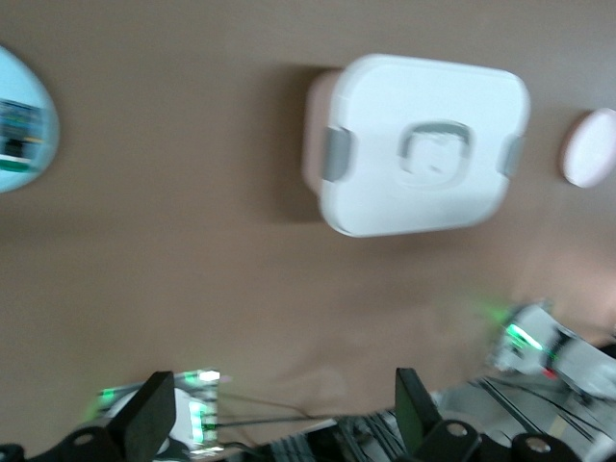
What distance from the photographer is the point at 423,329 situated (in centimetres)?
94.2

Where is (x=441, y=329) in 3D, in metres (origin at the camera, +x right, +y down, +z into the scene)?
(0.340, 0.247, 0.971)

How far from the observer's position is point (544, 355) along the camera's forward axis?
40.72 inches

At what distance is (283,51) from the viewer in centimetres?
53.8

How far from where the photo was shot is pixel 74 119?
469 millimetres

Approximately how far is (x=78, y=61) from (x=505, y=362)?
1.27m

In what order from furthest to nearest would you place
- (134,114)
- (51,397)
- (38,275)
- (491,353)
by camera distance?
(491,353), (51,397), (38,275), (134,114)

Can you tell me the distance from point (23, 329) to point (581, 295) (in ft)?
4.86

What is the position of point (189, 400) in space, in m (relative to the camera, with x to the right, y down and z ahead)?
(-0.235, 0.320, 0.716)

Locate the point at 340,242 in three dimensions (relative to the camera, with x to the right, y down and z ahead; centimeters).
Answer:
(5.6, 1.3, 72.0)

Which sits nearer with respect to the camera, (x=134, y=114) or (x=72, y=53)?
(x=72, y=53)

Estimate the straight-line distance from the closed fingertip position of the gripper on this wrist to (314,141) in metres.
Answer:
0.43

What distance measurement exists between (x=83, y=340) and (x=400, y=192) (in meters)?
0.55

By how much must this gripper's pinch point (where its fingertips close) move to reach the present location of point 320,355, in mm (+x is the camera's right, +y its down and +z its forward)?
(30, 204, 661)

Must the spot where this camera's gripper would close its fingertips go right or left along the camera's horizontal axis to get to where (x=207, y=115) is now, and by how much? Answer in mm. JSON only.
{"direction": "left", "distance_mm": 138}

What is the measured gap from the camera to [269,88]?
0.55 meters

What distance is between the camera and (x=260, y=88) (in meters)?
0.55

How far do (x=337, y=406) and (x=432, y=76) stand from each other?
2.558ft

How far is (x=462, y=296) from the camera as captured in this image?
95.1 centimetres

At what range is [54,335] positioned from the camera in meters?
0.57

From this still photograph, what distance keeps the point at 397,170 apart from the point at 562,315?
1.06m

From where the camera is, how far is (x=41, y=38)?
426 mm

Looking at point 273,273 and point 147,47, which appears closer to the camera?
point 147,47

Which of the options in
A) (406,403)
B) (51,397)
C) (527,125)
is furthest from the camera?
(527,125)

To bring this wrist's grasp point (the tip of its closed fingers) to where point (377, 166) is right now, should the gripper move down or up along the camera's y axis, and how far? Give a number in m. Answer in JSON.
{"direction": "up", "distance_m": 0.155}

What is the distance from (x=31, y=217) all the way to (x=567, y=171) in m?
1.09

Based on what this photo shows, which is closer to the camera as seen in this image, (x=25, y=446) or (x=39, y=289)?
(x=39, y=289)
